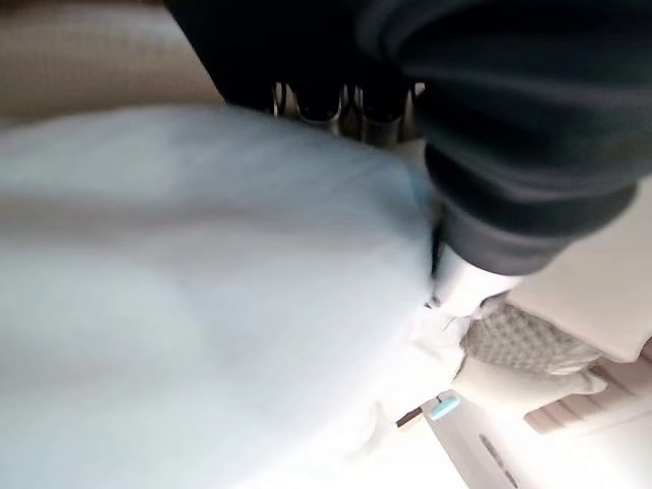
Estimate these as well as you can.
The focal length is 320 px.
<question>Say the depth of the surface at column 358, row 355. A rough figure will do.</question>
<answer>12 cm</answer>
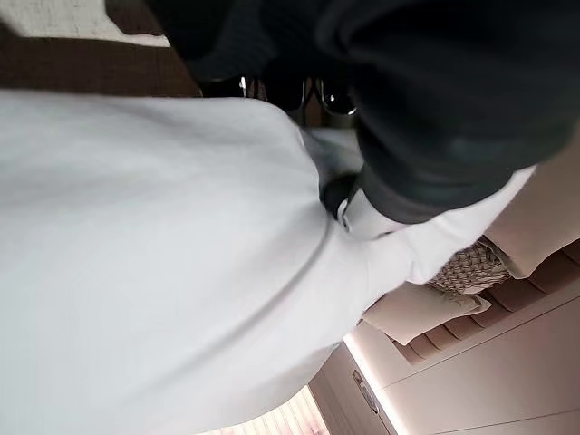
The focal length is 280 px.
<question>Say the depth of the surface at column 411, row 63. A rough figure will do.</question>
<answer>7 cm</answer>
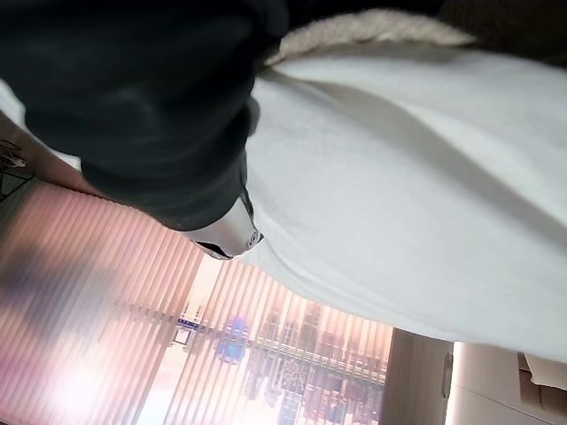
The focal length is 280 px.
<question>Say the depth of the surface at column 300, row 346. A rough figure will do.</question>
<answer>149 cm</answer>
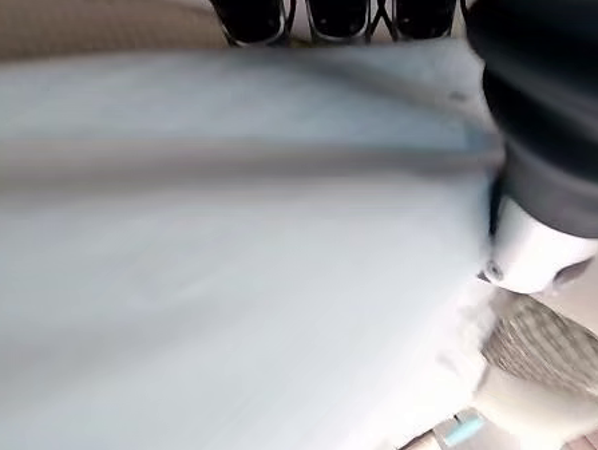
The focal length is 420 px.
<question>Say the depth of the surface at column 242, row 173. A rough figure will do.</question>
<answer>11 cm</answer>
